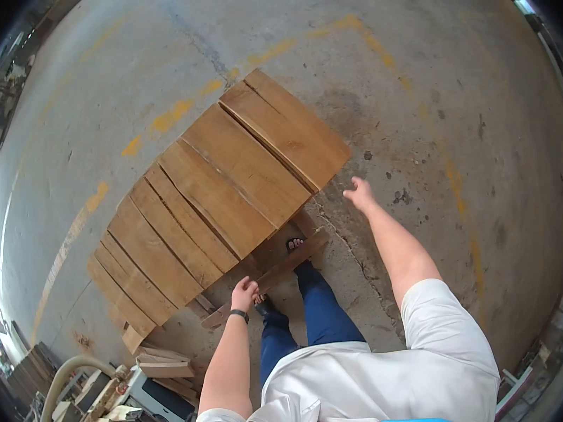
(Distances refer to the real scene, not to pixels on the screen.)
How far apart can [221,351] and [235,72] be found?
1479 millimetres

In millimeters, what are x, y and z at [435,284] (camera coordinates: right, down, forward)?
(246, 114, 266)

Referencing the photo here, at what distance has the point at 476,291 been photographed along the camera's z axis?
1.534m

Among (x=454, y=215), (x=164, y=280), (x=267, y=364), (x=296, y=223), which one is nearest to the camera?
(x=267, y=364)

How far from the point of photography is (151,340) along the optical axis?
131.1 centimetres

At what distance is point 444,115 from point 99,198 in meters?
2.829

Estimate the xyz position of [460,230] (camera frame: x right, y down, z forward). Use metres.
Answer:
(1.522, 0.145, 1.373)

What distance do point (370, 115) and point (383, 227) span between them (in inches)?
42.13

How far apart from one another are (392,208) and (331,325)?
0.951 meters

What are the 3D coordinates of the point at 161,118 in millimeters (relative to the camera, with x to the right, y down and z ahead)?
(-798, -628, 1190)

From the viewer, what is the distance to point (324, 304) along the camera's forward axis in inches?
29.02

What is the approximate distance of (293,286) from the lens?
48.86 inches

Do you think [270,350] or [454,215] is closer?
[270,350]

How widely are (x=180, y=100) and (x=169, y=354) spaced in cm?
191.1

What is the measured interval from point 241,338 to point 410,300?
39.3 centimetres

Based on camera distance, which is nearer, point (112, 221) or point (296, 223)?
point (112, 221)

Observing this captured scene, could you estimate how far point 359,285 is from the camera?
1.342 metres

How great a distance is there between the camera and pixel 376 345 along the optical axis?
1412 mm

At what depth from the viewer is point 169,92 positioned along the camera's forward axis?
1.178m

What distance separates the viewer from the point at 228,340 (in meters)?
0.431

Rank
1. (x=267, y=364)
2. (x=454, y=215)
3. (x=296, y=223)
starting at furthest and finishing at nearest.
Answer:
1. (x=454, y=215)
2. (x=296, y=223)
3. (x=267, y=364)

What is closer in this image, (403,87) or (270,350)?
(270,350)

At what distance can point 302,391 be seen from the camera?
26.7 cm
